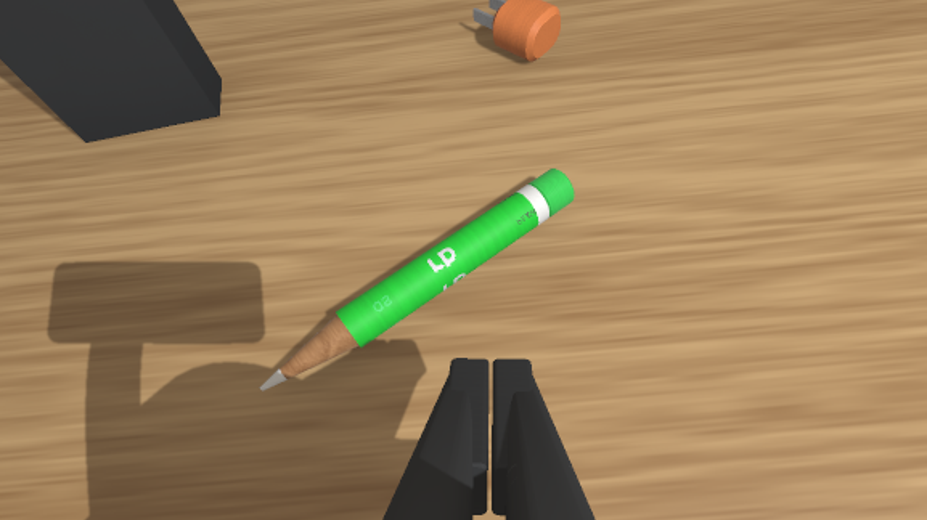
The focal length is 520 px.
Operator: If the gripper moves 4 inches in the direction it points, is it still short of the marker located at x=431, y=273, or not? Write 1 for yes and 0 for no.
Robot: 0
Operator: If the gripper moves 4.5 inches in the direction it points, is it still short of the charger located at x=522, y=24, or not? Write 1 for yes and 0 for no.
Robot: 1
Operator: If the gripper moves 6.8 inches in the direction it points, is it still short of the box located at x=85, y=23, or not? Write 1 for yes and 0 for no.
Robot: 0
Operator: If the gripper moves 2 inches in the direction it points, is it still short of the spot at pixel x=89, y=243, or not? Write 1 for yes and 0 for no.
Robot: 1
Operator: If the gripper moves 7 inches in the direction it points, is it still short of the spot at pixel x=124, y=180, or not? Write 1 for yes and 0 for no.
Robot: 0
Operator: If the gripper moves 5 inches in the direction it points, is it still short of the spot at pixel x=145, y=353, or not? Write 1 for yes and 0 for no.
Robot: 0
